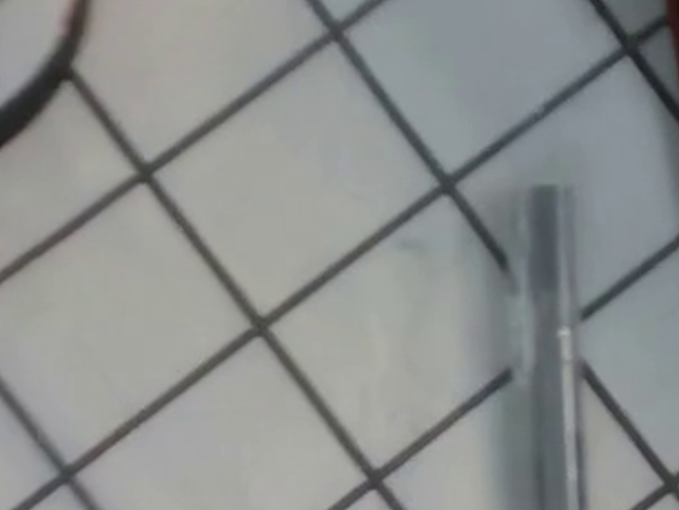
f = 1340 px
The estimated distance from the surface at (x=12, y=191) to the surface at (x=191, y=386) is 2.1 inches.
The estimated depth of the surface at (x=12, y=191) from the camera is 10.5 inches.
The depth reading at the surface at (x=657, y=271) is 11.1 inches.
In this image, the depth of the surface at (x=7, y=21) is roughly 8.1 inches.
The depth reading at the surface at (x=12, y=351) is 10.4 inches.
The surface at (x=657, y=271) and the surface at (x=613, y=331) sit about 0.6 inches from each other.
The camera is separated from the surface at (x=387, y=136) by 11.0 inches.
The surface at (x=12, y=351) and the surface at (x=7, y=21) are 3.2 inches apart.
